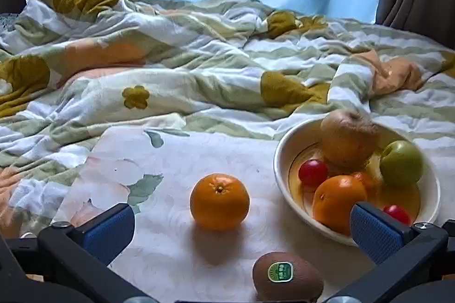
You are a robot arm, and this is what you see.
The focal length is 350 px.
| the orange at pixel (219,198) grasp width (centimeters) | 5.7 |
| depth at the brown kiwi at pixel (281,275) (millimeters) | 259 |
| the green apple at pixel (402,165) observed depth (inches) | 14.1 |
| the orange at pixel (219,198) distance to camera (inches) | 12.4 |
